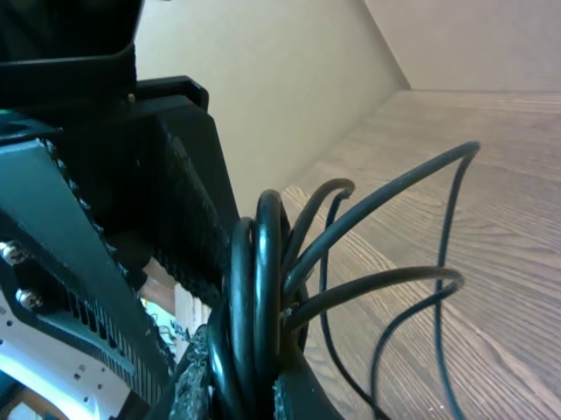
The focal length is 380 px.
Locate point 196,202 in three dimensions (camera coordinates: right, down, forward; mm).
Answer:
(-26, -2, 118)

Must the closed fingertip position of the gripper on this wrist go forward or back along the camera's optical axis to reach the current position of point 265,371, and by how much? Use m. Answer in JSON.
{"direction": "back", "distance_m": 0.023}

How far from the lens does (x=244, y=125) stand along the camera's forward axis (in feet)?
3.169

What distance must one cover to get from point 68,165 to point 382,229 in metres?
0.582

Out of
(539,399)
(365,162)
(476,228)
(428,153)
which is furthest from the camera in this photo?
(365,162)

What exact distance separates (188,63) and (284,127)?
286 millimetres

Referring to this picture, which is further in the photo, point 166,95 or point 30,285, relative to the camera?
point 166,95

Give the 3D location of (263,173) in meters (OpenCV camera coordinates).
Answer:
(-0.047, -0.099, 1.019)

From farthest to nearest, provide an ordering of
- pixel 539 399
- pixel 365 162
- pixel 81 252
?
pixel 365 162, pixel 539 399, pixel 81 252

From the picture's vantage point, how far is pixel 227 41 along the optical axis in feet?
2.926

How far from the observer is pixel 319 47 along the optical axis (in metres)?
0.954

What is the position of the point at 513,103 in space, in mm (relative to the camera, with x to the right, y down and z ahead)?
(399, -184, 670)

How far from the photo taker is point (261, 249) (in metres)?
0.084

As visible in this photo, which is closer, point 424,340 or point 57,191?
point 57,191

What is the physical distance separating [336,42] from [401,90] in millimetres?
218

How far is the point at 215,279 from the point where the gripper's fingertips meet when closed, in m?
0.033

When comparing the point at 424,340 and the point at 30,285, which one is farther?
the point at 424,340

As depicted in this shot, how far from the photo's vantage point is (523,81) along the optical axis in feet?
2.161

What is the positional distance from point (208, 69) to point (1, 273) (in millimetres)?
874

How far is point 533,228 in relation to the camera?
468 millimetres

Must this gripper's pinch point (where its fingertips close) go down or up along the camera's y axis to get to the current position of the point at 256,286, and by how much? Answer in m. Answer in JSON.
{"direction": "up", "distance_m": 0.018}

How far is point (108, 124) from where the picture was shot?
0.112 meters

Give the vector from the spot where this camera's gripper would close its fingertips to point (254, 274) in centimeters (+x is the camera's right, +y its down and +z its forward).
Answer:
(0.0, -2.0, -1.2)

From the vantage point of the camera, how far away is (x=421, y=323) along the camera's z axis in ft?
1.526

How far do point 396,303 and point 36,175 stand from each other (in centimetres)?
49.0

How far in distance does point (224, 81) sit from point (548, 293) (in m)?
0.772

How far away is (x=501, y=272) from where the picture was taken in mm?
450
